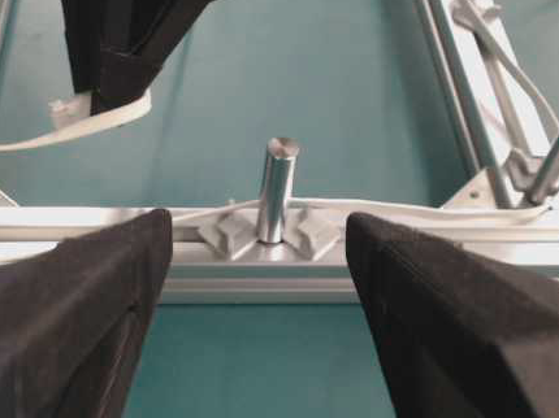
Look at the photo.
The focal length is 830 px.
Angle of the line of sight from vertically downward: 40°
